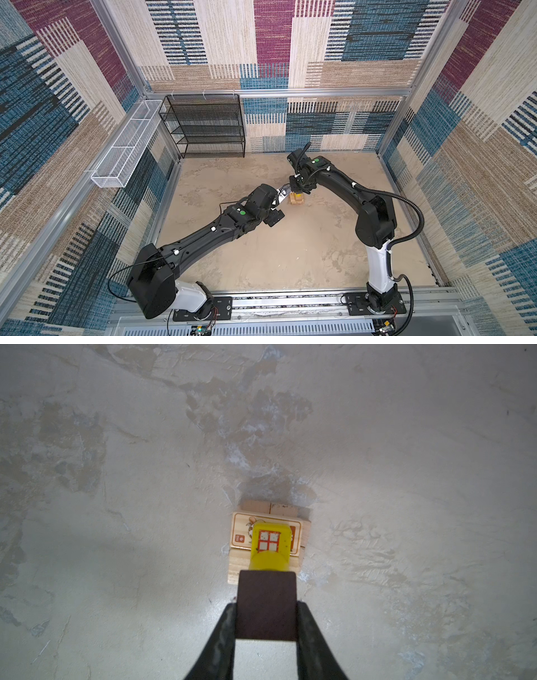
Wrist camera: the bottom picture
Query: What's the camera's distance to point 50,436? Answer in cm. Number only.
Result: 19.9
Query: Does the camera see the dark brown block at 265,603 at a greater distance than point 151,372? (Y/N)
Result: N
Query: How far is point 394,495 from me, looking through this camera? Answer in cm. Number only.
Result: 19.7
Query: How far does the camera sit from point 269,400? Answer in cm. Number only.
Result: 19.1
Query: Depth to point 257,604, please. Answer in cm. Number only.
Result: 9.3
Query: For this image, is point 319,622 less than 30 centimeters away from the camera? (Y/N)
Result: Y
